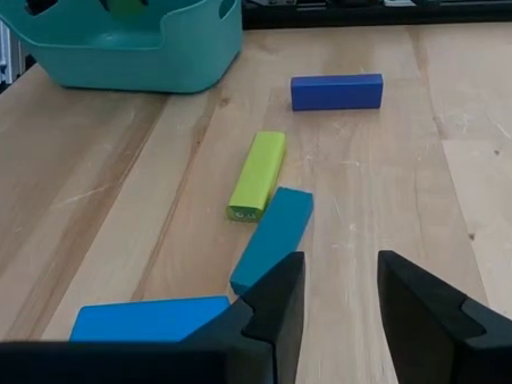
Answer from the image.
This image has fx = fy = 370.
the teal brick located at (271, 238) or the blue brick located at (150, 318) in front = blue brick
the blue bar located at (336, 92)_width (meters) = 0.027
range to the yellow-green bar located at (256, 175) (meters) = 0.248
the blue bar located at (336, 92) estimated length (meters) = 0.075
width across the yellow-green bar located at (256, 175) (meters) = 0.025
